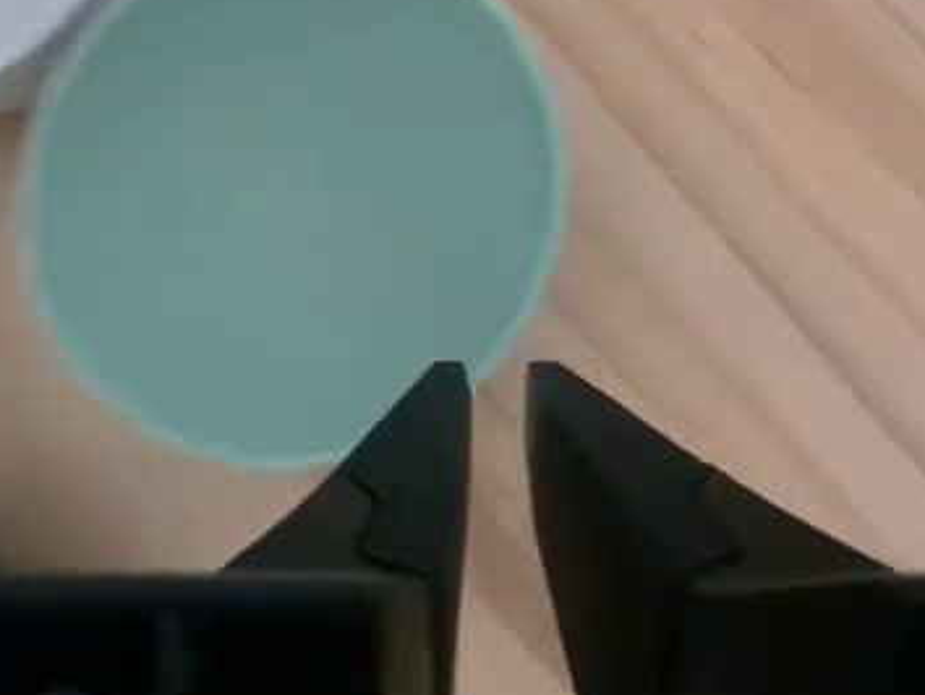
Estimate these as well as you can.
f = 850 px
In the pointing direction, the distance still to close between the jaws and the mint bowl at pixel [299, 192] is 173 mm.
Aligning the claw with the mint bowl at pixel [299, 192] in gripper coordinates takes 52 mm to the left and 24 mm down.
